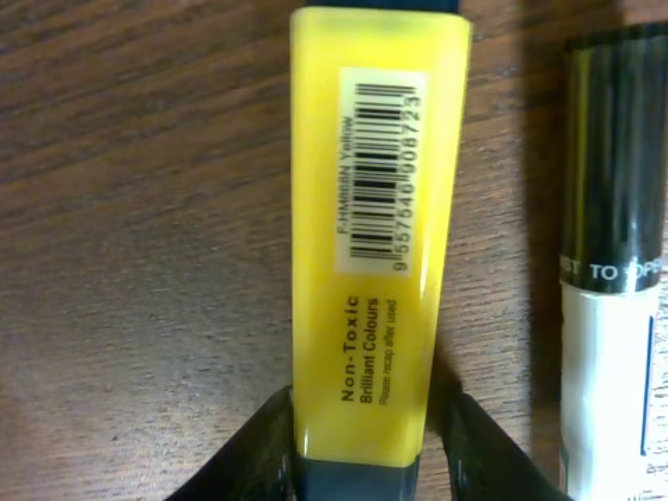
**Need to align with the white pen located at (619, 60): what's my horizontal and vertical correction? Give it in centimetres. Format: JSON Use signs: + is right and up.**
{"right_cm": 3.5, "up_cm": 6.9}

